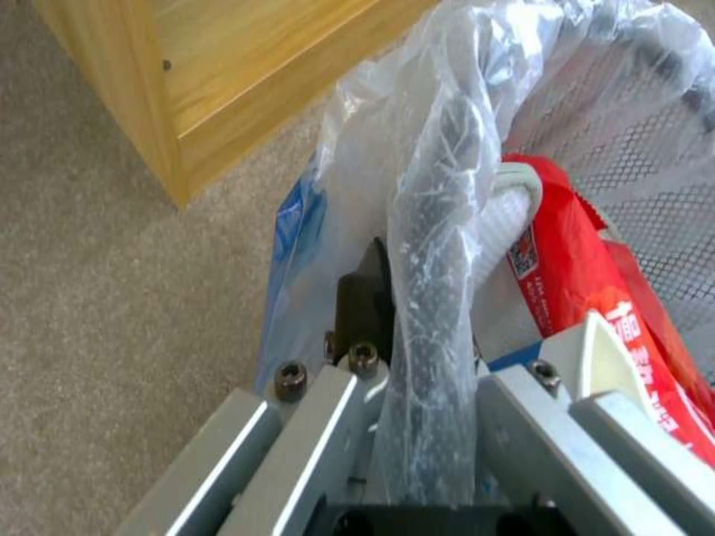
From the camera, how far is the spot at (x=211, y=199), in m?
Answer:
0.468 metres
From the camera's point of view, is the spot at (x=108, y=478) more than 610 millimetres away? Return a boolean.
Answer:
false
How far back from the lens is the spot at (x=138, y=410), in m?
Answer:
0.372 metres
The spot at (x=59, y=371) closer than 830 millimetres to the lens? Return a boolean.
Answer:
true
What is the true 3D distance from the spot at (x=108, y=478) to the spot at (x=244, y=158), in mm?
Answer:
317 millimetres
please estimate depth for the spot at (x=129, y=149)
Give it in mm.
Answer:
465 millimetres
